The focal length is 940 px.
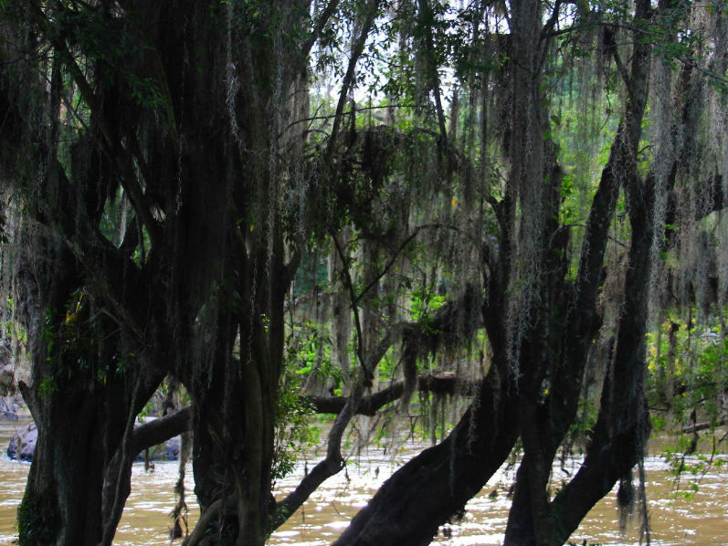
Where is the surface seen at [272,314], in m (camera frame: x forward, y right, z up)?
(7.79, -0.75, -0.34)

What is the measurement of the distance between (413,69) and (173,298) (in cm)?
263

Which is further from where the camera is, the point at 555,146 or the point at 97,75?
the point at 555,146

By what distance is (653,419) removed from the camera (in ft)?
32.2

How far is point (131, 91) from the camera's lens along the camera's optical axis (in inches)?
257

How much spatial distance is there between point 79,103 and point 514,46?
11.4 feet

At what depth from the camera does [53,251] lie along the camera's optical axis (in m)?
7.47

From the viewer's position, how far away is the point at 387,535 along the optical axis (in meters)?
8.52

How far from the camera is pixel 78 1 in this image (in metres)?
6.26

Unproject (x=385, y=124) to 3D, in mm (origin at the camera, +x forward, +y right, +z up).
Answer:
(8374, 195, 1320)

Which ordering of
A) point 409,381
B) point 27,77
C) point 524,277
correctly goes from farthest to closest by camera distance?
point 409,381 → point 524,277 → point 27,77

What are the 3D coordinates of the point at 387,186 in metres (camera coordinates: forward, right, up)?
(8.43, 0.21, 0.77)

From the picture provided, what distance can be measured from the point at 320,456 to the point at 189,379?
11.7 meters

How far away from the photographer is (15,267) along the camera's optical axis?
22.5 ft

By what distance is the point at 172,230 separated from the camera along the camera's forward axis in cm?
698

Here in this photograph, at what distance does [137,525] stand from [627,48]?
403 inches

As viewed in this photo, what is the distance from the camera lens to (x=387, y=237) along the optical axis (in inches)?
332

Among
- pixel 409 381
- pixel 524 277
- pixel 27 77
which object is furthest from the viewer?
pixel 409 381

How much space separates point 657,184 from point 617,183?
701 millimetres

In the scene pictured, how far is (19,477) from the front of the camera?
765 inches

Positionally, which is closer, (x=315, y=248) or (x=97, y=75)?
(x=97, y=75)

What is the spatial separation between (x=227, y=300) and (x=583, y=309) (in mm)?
3163
